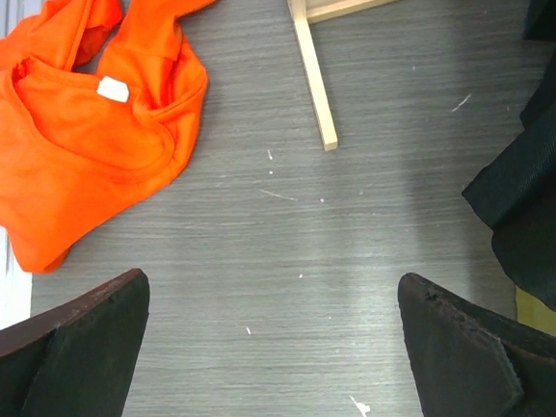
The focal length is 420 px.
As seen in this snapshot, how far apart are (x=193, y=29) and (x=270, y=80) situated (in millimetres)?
101

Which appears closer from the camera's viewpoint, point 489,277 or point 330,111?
point 489,277

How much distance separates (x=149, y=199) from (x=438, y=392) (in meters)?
0.352

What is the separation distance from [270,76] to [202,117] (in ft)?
0.260

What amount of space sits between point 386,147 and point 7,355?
36.5cm

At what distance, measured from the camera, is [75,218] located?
0.384 meters

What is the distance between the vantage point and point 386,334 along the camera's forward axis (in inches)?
14.56

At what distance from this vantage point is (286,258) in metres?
0.390

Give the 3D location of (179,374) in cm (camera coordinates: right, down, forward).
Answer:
(-9.2, 15.5, 38.5)

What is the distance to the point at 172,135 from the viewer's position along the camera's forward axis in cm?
39.0

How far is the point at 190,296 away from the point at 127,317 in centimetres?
27.8

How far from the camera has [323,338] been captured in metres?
0.376

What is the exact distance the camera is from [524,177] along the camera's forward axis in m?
0.209

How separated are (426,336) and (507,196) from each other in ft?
0.456

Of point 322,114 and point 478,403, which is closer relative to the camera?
point 478,403

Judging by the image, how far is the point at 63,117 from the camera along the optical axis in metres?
0.385

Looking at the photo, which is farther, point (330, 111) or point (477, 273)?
point (330, 111)

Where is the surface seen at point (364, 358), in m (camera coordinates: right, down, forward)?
(0.078, 0.134, 0.369)

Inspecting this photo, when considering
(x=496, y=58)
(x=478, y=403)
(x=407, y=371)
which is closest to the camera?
(x=478, y=403)

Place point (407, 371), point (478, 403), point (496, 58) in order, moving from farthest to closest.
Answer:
point (496, 58), point (407, 371), point (478, 403)

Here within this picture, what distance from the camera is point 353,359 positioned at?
37.0cm

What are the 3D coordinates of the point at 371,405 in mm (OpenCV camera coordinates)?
(83, 174, 363)

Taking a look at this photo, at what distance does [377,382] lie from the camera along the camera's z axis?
365 millimetres
